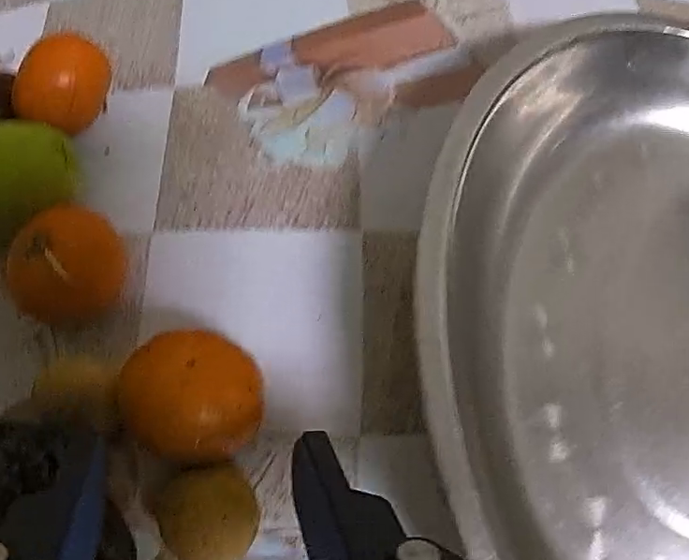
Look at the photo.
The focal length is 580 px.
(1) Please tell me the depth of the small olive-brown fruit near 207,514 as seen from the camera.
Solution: 12.4 centimeters.
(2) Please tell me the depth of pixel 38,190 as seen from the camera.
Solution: 15.3 centimeters.
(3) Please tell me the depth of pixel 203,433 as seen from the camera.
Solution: 12.6 centimeters.
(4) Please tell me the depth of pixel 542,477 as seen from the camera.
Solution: 14.5 centimeters.
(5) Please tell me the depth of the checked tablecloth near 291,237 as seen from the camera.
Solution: 17.5 centimeters.
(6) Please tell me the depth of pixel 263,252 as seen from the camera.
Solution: 17.3 centimeters.
